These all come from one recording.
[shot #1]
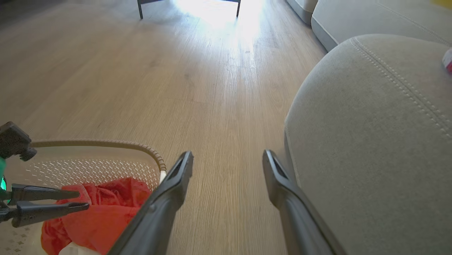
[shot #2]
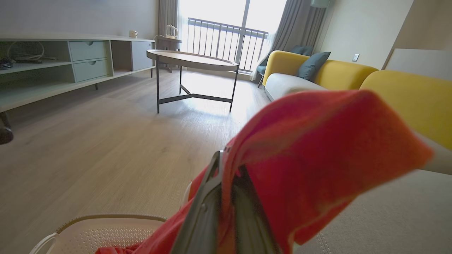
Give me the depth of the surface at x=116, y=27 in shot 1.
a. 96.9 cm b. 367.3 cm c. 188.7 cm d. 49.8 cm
a. 96.9 cm
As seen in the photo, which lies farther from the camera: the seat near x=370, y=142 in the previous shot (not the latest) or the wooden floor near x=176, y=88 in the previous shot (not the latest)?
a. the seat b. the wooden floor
b. the wooden floor
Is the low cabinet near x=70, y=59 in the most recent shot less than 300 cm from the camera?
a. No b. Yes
b. Yes
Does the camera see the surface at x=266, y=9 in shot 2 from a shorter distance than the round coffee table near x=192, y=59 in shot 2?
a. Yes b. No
b. No
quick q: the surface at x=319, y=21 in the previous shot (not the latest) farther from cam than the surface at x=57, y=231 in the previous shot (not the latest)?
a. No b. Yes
b. Yes
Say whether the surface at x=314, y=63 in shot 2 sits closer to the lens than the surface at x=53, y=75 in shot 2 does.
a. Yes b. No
b. No
